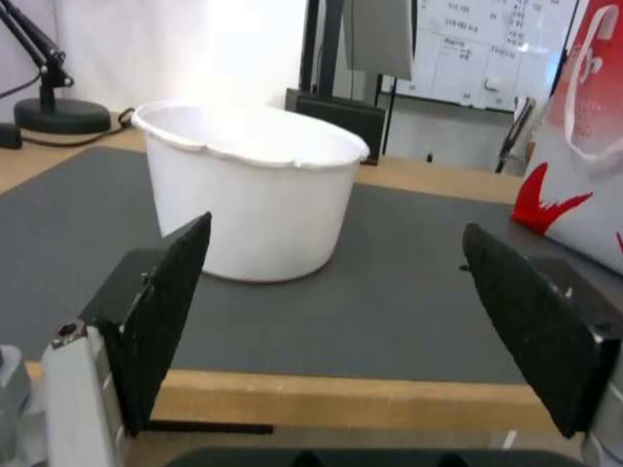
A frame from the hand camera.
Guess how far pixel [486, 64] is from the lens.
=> The camera is 279.4 centimeters from pixel [486, 64].
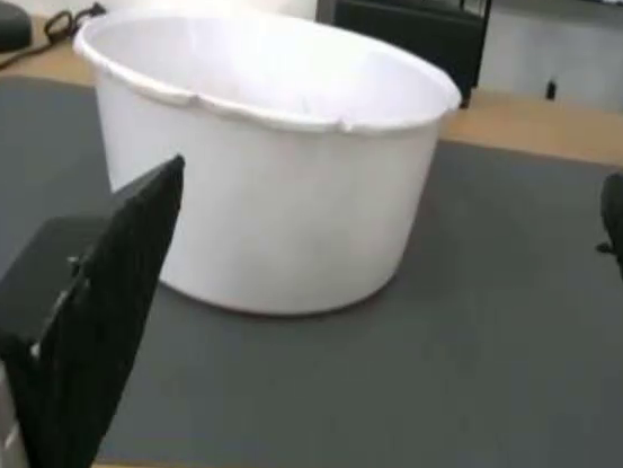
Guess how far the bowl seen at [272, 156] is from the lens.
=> The camera is 26.4 centimeters from the bowl seen at [272, 156].
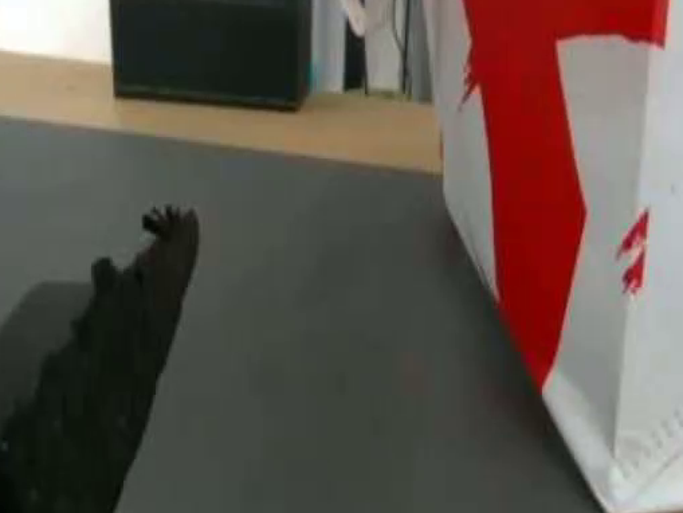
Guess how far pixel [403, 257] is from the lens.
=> The camera is 46.3 centimeters from pixel [403, 257].
